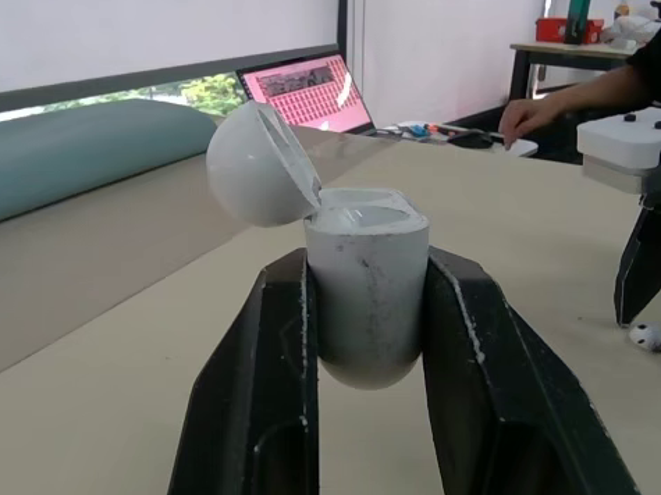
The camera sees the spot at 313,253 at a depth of 85mm.
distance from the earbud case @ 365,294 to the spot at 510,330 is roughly 21mm
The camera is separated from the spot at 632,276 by 285mm.
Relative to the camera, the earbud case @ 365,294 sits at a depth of 81mm.
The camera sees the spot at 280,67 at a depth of 1112mm.
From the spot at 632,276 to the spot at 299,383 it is 274mm.
